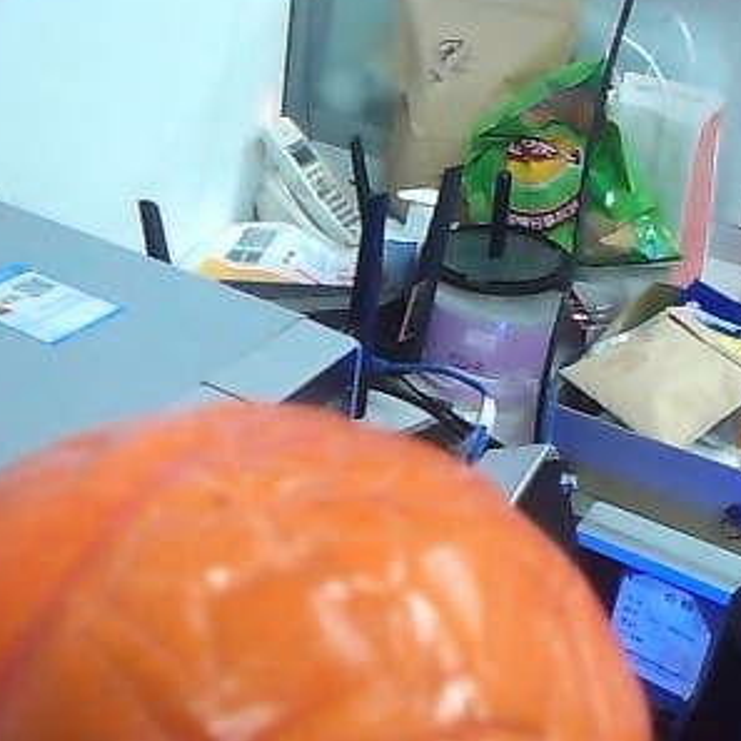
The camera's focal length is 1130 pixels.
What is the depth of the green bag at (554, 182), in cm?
106.7
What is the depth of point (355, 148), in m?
1.028
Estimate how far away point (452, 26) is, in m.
1.147
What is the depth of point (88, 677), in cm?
6.6
